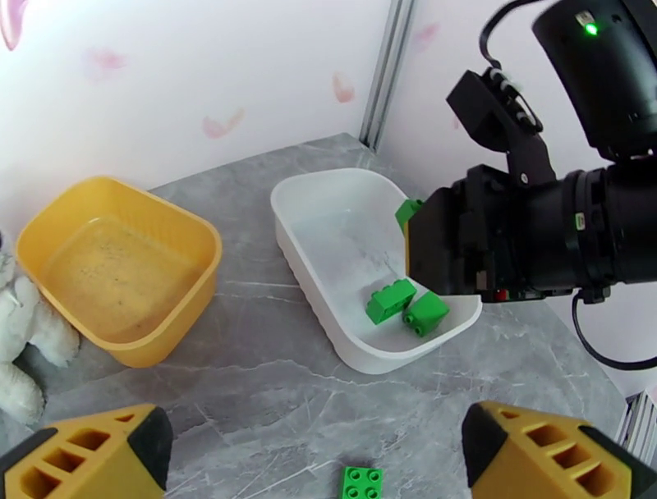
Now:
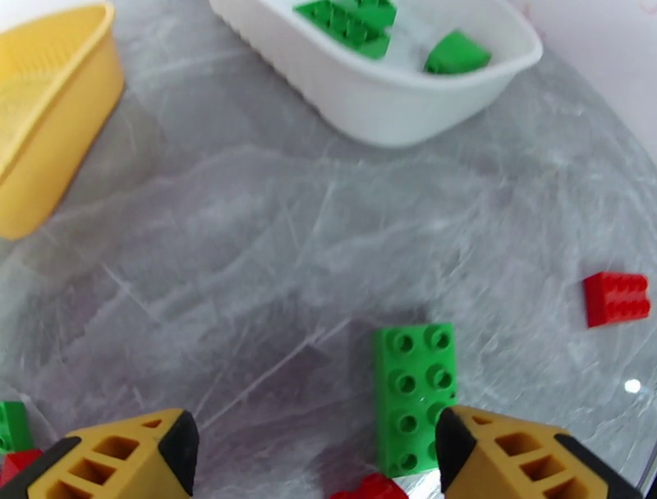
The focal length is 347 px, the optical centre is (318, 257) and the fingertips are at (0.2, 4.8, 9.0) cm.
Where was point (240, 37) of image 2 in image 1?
[293, 274]
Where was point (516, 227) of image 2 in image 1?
[439, 423]
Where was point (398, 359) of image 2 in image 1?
[351, 481]
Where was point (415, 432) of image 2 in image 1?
out of view
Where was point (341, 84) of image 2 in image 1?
[346, 344]
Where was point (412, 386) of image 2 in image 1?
[356, 495]
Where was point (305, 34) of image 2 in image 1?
[334, 317]
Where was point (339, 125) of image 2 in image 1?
[343, 359]
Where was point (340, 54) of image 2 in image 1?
[348, 334]
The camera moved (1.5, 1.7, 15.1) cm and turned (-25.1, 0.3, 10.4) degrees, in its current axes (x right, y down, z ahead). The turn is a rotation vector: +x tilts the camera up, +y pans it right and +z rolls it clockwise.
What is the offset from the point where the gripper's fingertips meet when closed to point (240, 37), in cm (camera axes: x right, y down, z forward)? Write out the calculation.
Match in image 1: (293, 274)
Lens distortion: too large to triangulate
Depth by eye ≈ 20.7 cm
Right of the camera ≈ -5.7 cm
Down from the camera ≈ -16.0 cm
From the fingertips = (right, down, depth) − fingertips = (-5.7, -16.0, 20.7) − (0.2, 4.8, 9.0) = (-5.9, -20.8, 11.7) cm
Between the fingers? no
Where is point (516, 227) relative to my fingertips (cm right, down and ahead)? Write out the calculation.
Match in image 1: (439, 423)
Lens distortion: small
Corrected for the turn = (439, 423) rotated by (25.1, -0.3, -10.4) degrees = (439, 239)
Disparity in x = 439 − 516 = -77 px
Pixels from centre = 439 − 318 = 121 px
Depth = (focal length × move right − pixels from centre × move ahead) / disparity = (347 × 1.5 − 121 × 15.1) / (-77) = (520.5 − 1827.1) / (-77) = -1306.6 / (-77) = 17.0 cm
Right of the camera ≈ 11.2 cm
Down from the camera ≈ -1.7 cm
From the fingertips = (right, down, depth) − fingertips = (11.2, -1.7, 17.0) − (0.2, 4.8, 9.0) = (11.0, -6.5, 8.0) cm
Between the fingers? no
